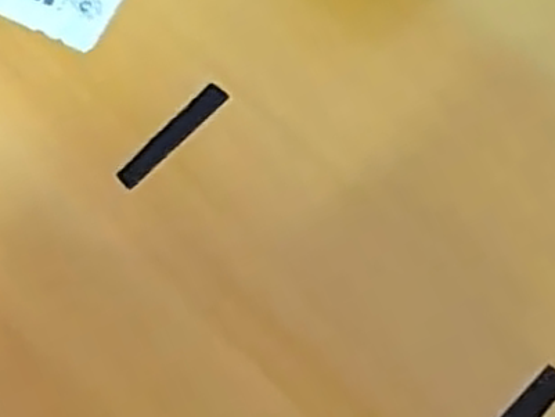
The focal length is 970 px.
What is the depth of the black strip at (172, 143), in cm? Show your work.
Edge pixels: (121, 184), (223, 88)
Actual size ≈ 5.5 cm
Size in the image = √((223 - 121)² + (184 - 88)²) = 140 px
Distance = focal length · actual size / size in the image = 970 · 5.5 / 140 = 38.1 cm
